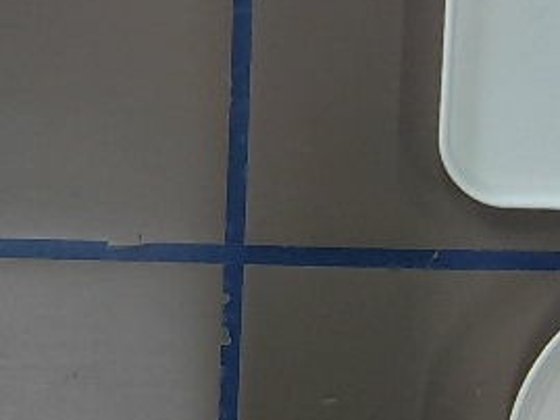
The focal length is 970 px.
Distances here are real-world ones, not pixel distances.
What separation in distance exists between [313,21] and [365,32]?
2.6 cm

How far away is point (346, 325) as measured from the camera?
19.36 inches

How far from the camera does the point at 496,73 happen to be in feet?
1.616

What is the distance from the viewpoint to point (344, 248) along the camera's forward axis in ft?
1.610

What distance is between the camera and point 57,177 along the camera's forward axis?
47.6 centimetres

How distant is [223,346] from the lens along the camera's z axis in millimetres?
486

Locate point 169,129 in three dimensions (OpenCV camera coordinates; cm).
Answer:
(-5.5, -4.0, 48.1)

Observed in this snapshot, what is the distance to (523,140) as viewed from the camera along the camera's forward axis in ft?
1.622

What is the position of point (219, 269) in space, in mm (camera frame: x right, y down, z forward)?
(-30, 30, 485)

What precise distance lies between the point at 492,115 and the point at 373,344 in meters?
0.127

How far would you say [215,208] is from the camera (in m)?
0.484

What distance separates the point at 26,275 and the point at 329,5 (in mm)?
202

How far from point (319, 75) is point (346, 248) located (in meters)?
0.087

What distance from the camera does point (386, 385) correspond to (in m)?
0.495

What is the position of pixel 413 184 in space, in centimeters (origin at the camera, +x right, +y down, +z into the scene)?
(6.6, -1.3, 49.3)

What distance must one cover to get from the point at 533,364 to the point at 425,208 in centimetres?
9.6

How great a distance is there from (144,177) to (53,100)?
0.195 ft

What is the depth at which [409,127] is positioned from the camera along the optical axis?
0.492 meters
